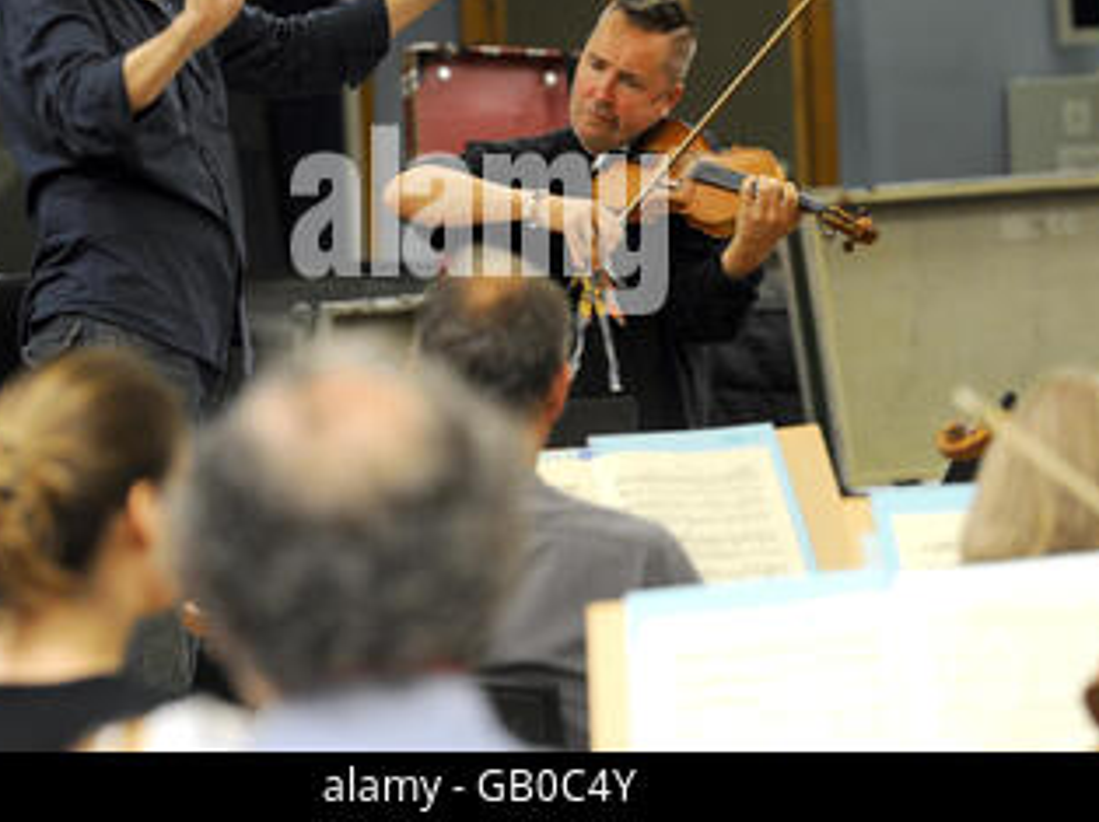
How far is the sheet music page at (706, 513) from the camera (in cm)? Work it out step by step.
Opposite edges: (602, 500), (796, 500)
Physical span ≈ 21.9 cm
Span in the image = 796 - 602 = 194 px
Focal length ≈ 6530 px
Depth = focal length * physical span / span in the image = 6530 * 21.9 / 194 = 737.1 cm
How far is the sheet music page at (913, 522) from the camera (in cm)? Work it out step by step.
Opposite edges: (869, 495), (973, 495)
Physical span ≈ 11.1 cm
Span in the image = 973 - 869 = 104 px
Depth = focal length * physical span / span in the image = 6530 * 11.1 / 104 = 697.0 cm
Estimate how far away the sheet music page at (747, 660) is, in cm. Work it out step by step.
Opposite edges: (627, 674), (904, 662)
Physical span ≈ 28.4 cm
Span in the image = sqrt((904 - 627)^2 + (674 - 662)^2) = 277 px
Depth = focal length * physical span / span in the image = 6530 * 28.4 / 277 = 669.5 cm
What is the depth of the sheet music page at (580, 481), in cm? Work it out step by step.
Opposite edges: (537, 468), (610, 492)
Physical span ≈ 8.7 cm
Span in the image = sqrt((610 - 537)^2 + (492 - 468)^2) = 77 px
Depth = focal length * physical span / span in the image = 6530 * 8.7 / 77 = 737.8 cm
